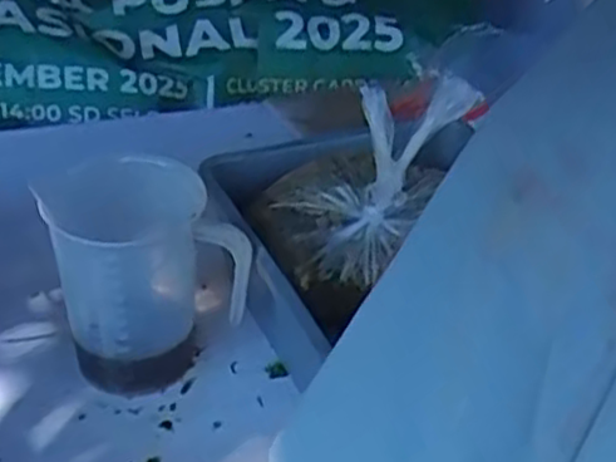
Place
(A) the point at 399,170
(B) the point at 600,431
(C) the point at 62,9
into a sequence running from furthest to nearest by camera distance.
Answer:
(C) the point at 62,9 → (A) the point at 399,170 → (B) the point at 600,431

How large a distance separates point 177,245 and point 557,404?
39.0cm

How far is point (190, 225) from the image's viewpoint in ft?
1.935

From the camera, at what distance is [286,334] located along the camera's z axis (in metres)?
0.665

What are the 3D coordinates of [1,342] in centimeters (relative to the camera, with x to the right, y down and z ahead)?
(-25.0, 9.1, 68.6)

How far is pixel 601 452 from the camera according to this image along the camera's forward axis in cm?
23.2

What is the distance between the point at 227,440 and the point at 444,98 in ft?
1.005

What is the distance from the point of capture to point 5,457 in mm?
595

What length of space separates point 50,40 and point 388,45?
0.507m

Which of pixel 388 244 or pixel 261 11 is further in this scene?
pixel 261 11

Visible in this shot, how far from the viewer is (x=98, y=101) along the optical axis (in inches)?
44.91

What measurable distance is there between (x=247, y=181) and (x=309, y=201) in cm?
5.7

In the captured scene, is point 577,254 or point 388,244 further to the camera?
point 388,244

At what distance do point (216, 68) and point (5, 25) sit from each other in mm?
295

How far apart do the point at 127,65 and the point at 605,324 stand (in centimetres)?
104.9

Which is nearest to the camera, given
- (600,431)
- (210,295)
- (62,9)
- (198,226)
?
(600,431)

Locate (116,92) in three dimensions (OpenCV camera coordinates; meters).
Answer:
(-0.262, -0.190, 1.152)

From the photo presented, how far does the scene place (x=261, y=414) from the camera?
64.1cm

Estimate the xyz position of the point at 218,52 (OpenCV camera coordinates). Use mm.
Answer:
(-131, -263, 1242)

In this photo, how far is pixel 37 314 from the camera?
71.2 centimetres

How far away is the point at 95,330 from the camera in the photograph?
607 mm

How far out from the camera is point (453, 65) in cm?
78.7

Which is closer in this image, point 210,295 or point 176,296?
point 176,296
